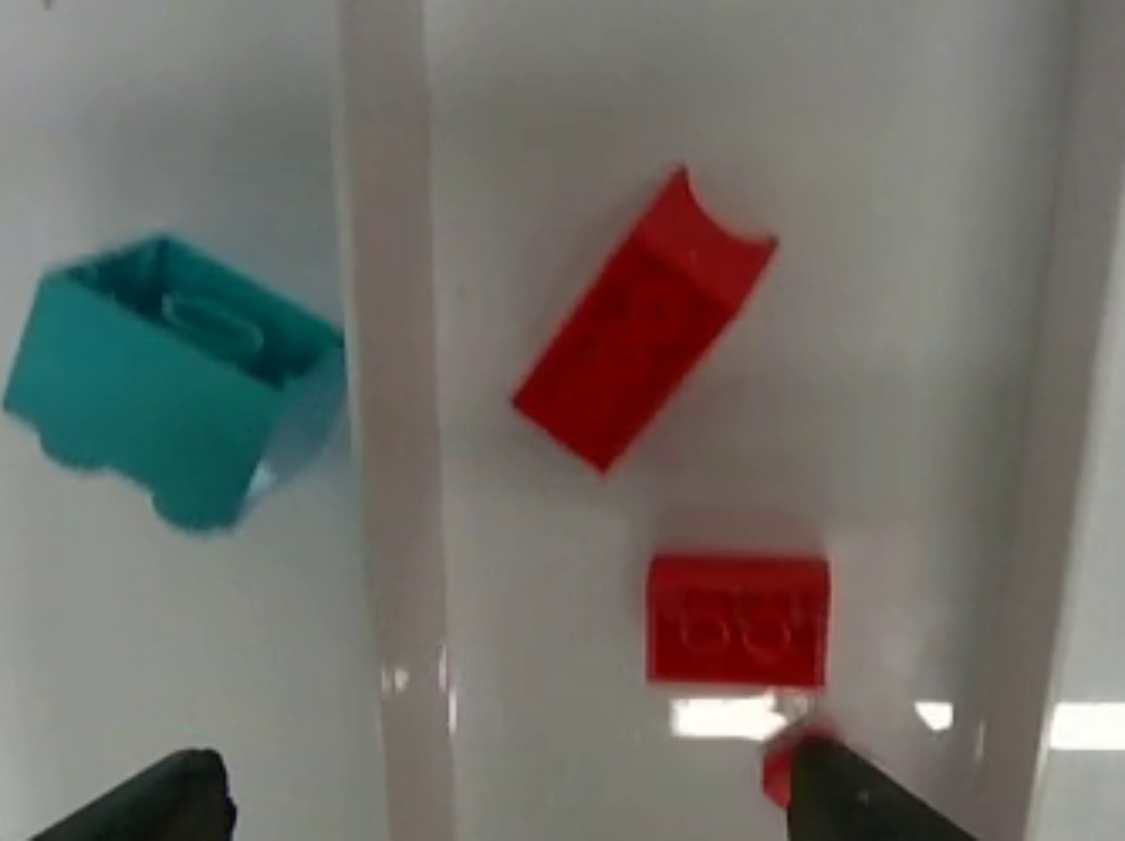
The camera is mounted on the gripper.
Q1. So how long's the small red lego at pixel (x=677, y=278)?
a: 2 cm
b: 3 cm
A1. b

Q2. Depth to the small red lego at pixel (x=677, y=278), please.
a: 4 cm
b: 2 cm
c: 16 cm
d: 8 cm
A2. c

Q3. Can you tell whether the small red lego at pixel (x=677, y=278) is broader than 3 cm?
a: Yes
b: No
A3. b

